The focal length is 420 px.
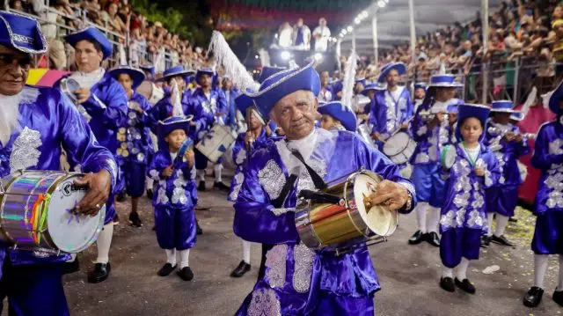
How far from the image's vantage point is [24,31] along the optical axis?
1971 millimetres

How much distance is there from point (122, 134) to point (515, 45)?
8867mm

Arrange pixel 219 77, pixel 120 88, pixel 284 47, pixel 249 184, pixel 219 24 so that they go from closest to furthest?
pixel 249 184 < pixel 120 88 < pixel 219 77 < pixel 284 47 < pixel 219 24

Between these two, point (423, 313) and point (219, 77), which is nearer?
point (423, 313)

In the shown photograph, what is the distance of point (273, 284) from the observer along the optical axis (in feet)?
6.84

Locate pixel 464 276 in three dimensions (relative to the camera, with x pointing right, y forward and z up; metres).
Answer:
(1.87, 4.32, -1.21)

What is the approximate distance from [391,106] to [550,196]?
3.22 metres

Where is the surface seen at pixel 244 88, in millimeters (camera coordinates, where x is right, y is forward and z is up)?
(-390, 4414, 725)

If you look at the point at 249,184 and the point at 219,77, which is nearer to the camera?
the point at 249,184

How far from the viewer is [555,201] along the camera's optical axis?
3.92 metres

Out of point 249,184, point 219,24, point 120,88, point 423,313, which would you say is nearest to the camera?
point 249,184

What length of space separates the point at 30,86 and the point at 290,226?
1.50m

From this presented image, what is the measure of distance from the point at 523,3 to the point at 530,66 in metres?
5.28

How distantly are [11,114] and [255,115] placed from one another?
3.13m

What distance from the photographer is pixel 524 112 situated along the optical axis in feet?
24.5

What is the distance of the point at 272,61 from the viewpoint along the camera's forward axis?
1672 centimetres

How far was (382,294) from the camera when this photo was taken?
4.14m

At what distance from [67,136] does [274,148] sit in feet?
3.55

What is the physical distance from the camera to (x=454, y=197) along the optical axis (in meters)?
4.24

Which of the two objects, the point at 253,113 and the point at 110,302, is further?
the point at 253,113

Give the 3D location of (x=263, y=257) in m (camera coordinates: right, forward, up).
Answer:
(-0.10, 2.24, -0.53)

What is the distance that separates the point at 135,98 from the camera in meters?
6.30

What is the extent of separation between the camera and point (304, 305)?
6.55ft
